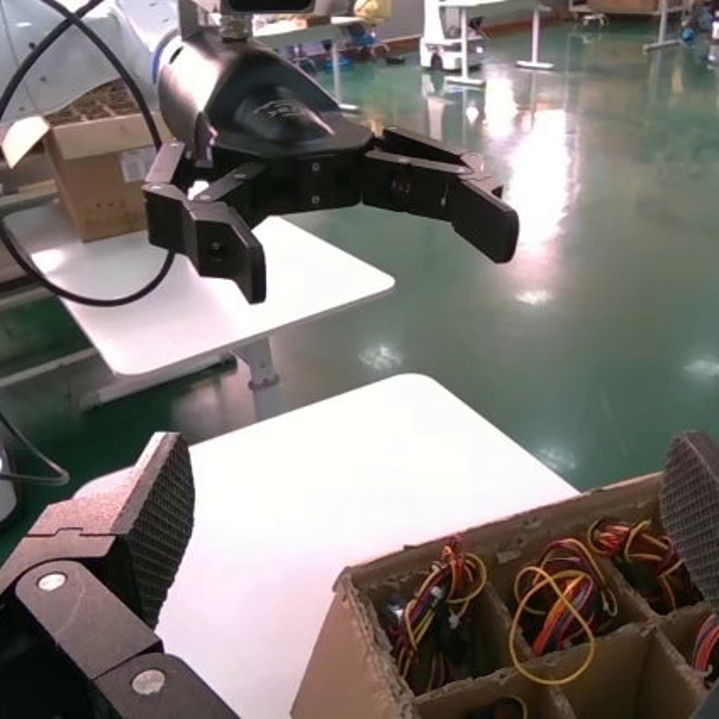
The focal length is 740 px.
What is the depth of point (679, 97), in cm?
480.9
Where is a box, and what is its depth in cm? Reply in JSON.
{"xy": [99, 151], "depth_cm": 185.3}
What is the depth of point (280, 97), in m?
0.359
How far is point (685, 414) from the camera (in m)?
2.041
